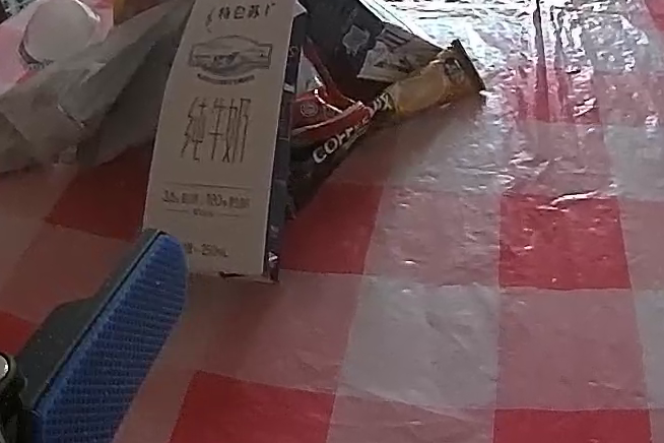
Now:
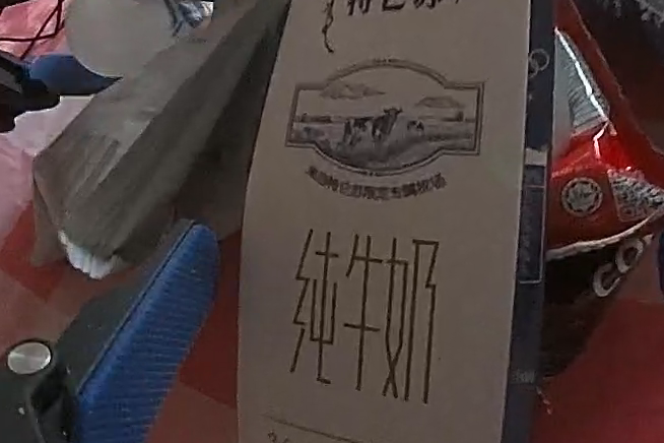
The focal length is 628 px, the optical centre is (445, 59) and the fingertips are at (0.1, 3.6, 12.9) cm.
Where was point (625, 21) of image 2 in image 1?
[338, 55]
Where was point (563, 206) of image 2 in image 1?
[300, 112]
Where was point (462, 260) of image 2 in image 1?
[259, 109]
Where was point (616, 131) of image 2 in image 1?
[328, 83]
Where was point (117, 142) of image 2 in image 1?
[86, 71]
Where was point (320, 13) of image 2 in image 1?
[205, 18]
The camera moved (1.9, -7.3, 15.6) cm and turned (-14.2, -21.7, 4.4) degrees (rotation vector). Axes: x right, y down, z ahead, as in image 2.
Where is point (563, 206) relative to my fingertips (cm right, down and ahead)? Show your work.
Same point in image 1: (300, 112)
Lens distortion: small
Corrected for the turn = (300, 112) rotated by (14.2, 21.7, -4.4) degrees = (540, -44)
Shift in y = -44 - 206 = -250 px
Pixels from centre = -44 - 59 = -103 px
Depth = (focal length × move down - pixels from centre × move ahead) / shift = (628 × (-7.3) - (-103) × 15.6) / (-250) = (-4584.4 - (-1606.8)) / (-250) = -2977.6 / (-250) = 11.9 cm
Right of the camera = (x - centre x) × depth / focal length = (563 - 445) × 11.9 / 628 = 2.2 cm
Down from the camera = (y - centre y) × depth / focal length = (206 - 59) × 11.9 / 628 = 2.8 cm
Offset = (right, down, depth) - fingertips = (2.2, 2.8, 11.9) - (0.1, 3.6, 12.9) = (2.1, -0.8, -1.0) cm
Is that point where the fingertips would close? maybe
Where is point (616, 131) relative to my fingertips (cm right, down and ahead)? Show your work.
Same point in image 1: (328, 83)
Lens distortion: small
Corrected for the turn = (328, 83) rotated by (14.2, 21.7, -4.4) degrees = (566, -77)
Shift in y = -77 - 131 = -208 px
Pixels from centre = -77 - 59 = -136 px
Depth = (focal length × move down - pixels from centre × move ahead) / shift = (628 × (-7.3) - (-136) × 15.6) / (-208) = (-4584.4 - (-2121.6)) / (-208) = -2462.8 / (-208) = 11.8 cm
Right of the camera = (x - centre x) × depth / focal length = (616 - 445) × 11.8 / 628 = 3.2 cm
Down from the camera = (y - centre y) × depth / focal length = (131 - 59) × 11.8 / 628 = 1.4 cm
Offset = (right, down, depth) - fingertips = (3.2, 1.4, 11.8) - (0.1, 3.6, 12.9) = (3.1, -2.2, -1.1) cm
Is that point where the fingertips would close? no
